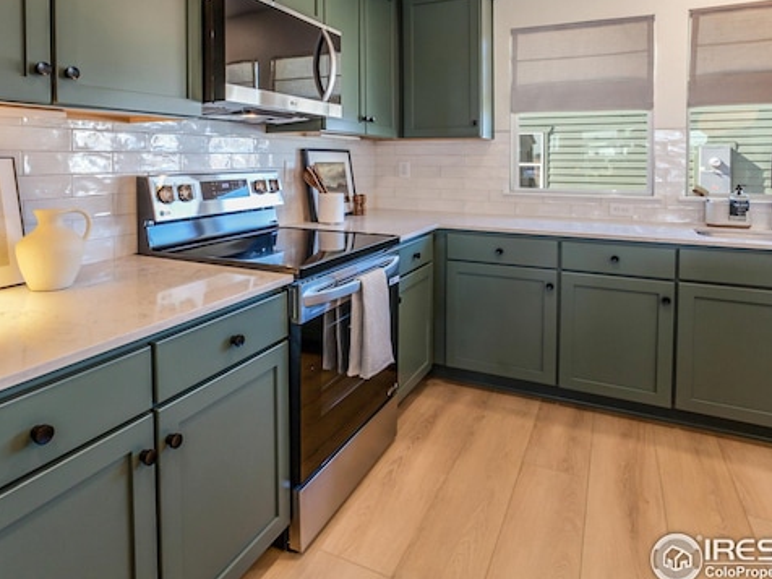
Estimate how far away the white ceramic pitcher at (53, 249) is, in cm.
152.4
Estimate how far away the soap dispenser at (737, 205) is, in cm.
287.9
